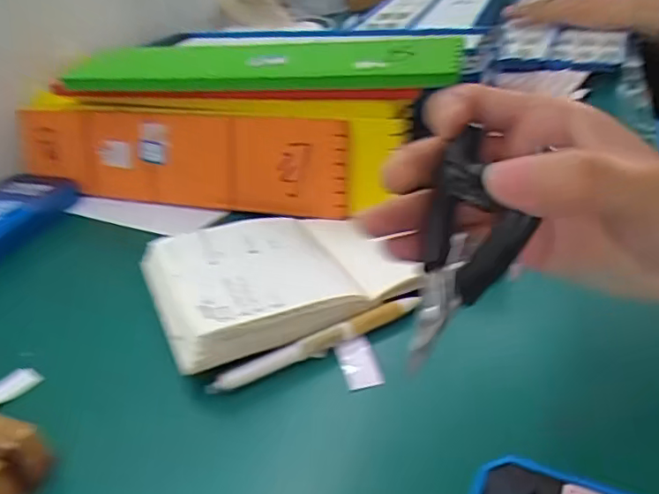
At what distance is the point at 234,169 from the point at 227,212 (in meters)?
0.039

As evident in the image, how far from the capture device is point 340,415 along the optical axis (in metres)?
0.351

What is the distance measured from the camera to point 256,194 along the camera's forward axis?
1.646 ft

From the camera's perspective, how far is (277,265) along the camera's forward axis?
1.272 feet

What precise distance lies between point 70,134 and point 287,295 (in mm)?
341

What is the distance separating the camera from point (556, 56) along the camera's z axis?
721 millimetres

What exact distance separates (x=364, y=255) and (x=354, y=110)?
136 mm

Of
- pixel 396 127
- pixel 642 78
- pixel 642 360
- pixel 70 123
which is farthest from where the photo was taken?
pixel 642 78

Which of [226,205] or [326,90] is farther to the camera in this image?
[226,205]

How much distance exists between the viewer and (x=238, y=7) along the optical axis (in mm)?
950

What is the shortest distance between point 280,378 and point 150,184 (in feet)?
0.919

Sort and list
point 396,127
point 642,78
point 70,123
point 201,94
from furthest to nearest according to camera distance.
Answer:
point 642,78
point 70,123
point 201,94
point 396,127

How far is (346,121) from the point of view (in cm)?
46.2

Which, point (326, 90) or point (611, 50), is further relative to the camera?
point (611, 50)

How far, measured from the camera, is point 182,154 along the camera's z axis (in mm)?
527

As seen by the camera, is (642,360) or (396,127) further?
(396,127)

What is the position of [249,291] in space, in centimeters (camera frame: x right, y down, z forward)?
(-5.1, 2.8, 36.2)

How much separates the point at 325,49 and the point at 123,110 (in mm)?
200

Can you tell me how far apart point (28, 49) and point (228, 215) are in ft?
1.758

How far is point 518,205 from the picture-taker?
7.10 inches

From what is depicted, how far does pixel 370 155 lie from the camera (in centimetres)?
46.5

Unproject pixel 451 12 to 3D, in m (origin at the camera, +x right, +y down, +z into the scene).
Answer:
(0.206, -0.396, 0.962)

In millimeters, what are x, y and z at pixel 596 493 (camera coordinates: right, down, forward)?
(116, 107, 246)
